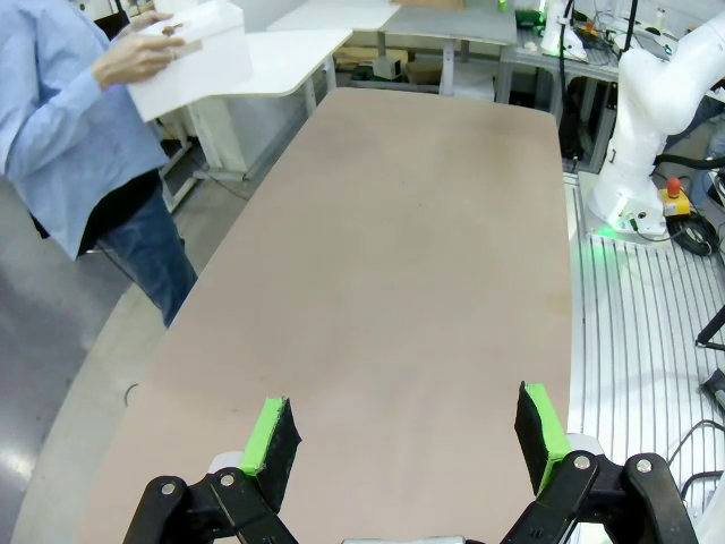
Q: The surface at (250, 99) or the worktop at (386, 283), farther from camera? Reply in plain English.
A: Out of the surface at (250, 99) and the worktop at (386, 283), the one further from the camera is the surface at (250, 99).
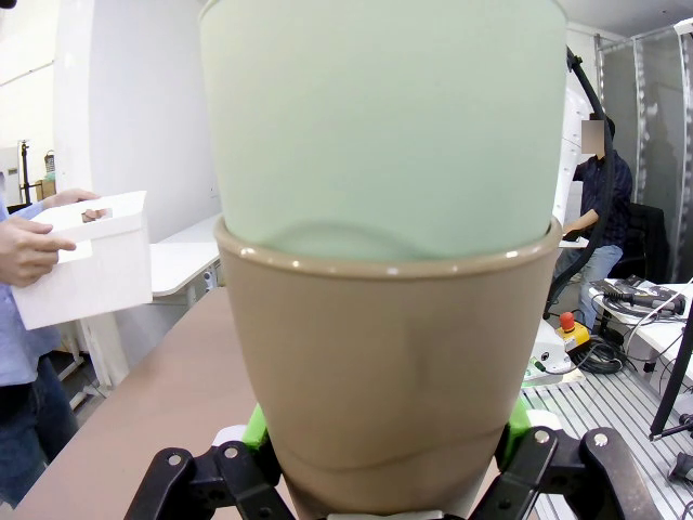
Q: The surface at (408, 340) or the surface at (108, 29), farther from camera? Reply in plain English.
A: Out of the surface at (408, 340) and the surface at (108, 29), the one further from the camera is the surface at (108, 29).
